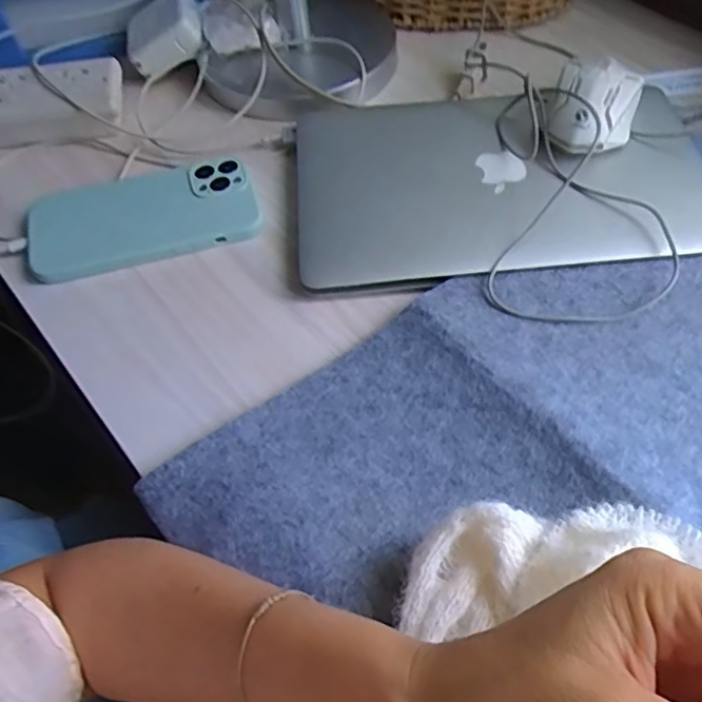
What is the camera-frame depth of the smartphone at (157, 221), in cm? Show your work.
Edge pixels: (25, 245), (254, 192)
True size across the view ≈ 17.3 cm
Apparent size = sqrt((254 - 25)^2 + (245 - 192)^2) = 235 px
Focal length ≈ 620 px
Distance = focal length * true size / apparent size = 620 * 17.3 / 235 = 45.6 cm
